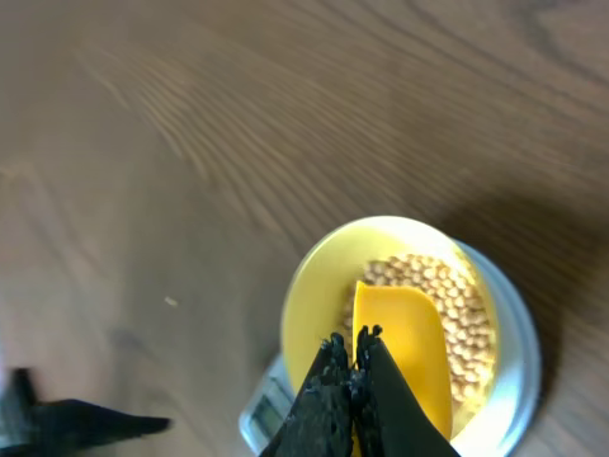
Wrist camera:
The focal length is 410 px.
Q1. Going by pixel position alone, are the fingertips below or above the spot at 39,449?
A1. above

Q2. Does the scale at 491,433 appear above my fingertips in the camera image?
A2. no

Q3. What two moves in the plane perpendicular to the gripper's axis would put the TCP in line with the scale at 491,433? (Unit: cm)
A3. right 7.8, then down 11.4

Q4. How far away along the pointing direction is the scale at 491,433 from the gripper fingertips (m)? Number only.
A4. 0.077

